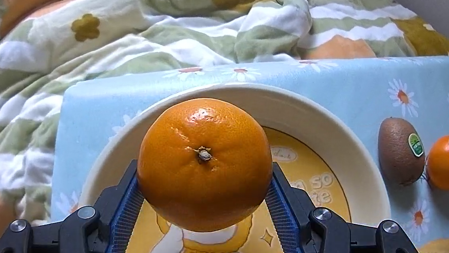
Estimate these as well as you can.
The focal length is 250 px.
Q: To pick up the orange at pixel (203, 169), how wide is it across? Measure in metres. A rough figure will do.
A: 0.05 m
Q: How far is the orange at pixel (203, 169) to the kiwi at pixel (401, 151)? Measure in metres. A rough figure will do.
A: 0.18 m
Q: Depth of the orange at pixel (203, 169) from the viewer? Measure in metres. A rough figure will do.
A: 0.08 m
